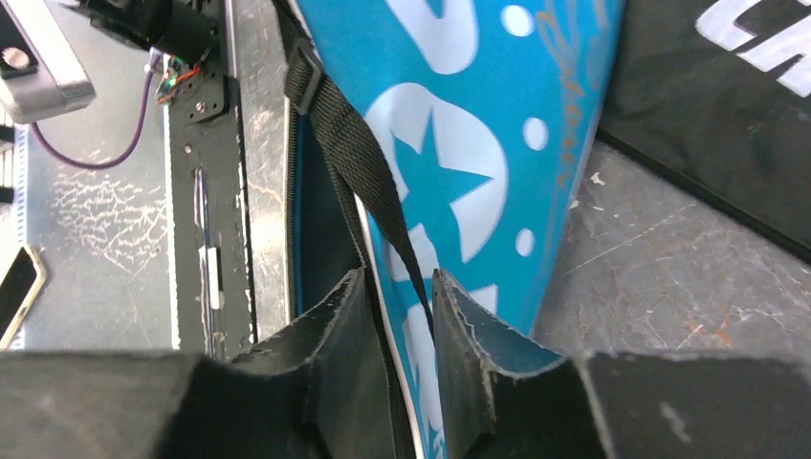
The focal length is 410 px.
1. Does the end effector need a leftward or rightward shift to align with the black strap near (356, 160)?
Left
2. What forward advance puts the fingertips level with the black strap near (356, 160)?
0.9 inches
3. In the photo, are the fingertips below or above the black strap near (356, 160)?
Below
